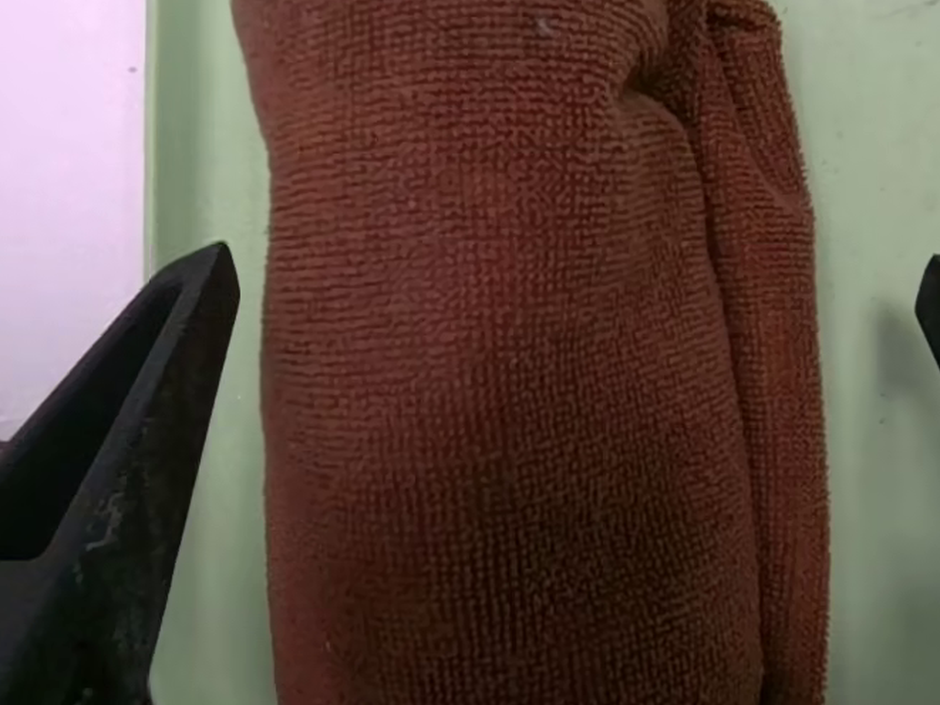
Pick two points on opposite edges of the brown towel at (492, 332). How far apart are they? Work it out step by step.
Physical size ≈ 7.6 cm
Edges: (262, 346), (813, 313)
Size in pixels = √((813 − 262)² + (346 − 313)²) = 552 px
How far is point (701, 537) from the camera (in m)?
0.116
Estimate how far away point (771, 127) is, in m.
0.138
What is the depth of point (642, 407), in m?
0.114
